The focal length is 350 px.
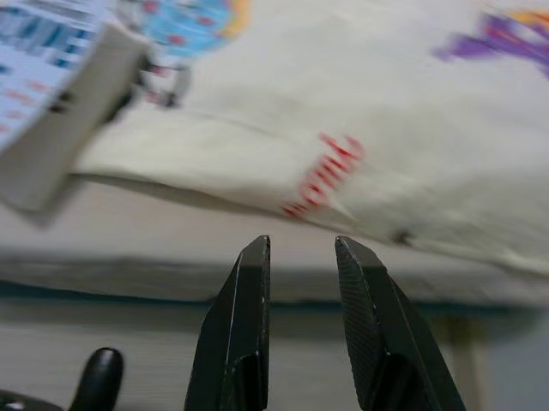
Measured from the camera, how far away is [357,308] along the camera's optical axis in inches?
3.38

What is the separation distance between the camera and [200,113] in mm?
321

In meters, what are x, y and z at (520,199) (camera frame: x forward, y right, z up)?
(0.319, 0.222, 0.001)

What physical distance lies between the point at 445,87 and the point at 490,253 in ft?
0.57

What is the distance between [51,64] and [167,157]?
0.13m

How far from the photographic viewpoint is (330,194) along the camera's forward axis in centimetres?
31.2

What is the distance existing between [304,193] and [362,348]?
0.775ft

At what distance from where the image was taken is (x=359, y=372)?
0.08 m

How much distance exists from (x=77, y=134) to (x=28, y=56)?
0.08 m

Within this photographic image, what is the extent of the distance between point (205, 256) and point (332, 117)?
0.17 m

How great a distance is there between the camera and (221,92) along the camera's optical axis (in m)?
0.32

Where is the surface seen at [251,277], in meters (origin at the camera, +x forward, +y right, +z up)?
(0.083, -0.006, -0.019)

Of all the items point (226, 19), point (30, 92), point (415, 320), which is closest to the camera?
point (415, 320)

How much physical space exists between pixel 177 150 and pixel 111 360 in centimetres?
53.5

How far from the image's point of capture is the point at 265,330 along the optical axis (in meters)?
0.07

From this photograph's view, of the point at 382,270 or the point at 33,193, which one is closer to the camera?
the point at 382,270

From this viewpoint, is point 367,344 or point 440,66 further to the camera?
point 440,66

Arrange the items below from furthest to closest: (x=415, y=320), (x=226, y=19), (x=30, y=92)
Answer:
(x=226, y=19) → (x=30, y=92) → (x=415, y=320)

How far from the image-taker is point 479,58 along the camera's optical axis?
1.058ft

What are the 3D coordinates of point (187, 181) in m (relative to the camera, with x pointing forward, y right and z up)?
(0.310, -0.081, 0.016)

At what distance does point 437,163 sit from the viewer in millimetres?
308

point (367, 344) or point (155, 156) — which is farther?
point (155, 156)

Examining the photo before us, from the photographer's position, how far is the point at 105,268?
13.80 inches
